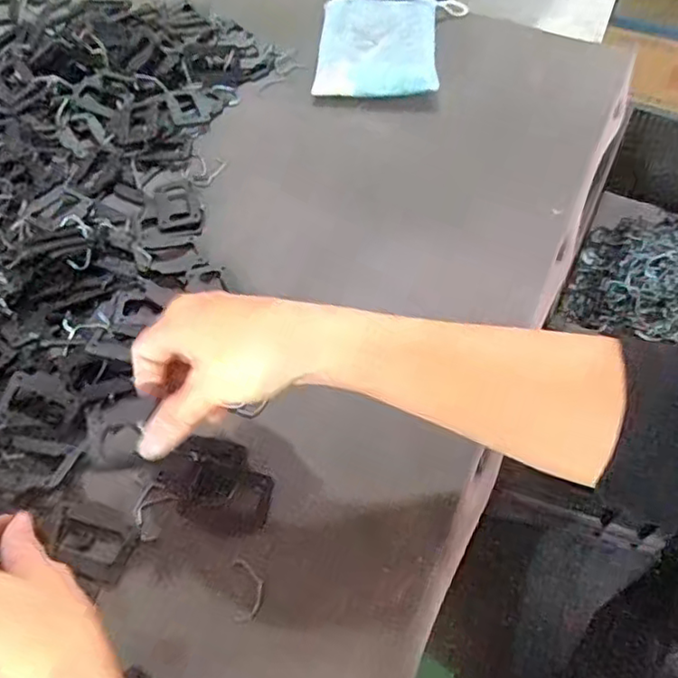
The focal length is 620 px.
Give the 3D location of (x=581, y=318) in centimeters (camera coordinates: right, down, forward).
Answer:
(25.7, -2.1, 64.3)

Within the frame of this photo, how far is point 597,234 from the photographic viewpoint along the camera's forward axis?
0.715m

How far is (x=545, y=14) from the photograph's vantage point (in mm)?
1581

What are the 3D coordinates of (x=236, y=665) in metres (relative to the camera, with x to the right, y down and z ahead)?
(-0.052, 0.168, 0.325)

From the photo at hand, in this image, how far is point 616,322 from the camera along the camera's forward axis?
62.5 cm

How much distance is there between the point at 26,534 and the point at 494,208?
0.539m

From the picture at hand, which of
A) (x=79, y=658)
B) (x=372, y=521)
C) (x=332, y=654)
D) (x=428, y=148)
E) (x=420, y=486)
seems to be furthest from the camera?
(x=428, y=148)

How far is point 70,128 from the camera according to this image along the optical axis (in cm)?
56.7

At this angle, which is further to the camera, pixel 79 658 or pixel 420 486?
pixel 420 486

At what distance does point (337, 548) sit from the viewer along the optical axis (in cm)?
36.1

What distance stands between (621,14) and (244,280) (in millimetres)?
1568

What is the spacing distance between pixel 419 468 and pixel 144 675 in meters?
0.199

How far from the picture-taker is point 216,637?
1.090 ft

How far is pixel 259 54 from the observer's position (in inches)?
24.98

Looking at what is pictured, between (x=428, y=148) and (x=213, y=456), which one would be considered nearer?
(x=213, y=456)

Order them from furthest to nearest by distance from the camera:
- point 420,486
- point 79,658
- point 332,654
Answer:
point 420,486, point 332,654, point 79,658

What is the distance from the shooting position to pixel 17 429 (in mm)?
400

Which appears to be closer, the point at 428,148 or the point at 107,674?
the point at 107,674

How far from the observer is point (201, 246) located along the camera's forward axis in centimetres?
49.4

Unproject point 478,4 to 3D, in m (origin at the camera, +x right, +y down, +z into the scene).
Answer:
(0.373, -0.890, 1.627)

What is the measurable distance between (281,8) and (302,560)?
0.734 meters

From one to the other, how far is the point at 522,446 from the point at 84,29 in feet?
1.988
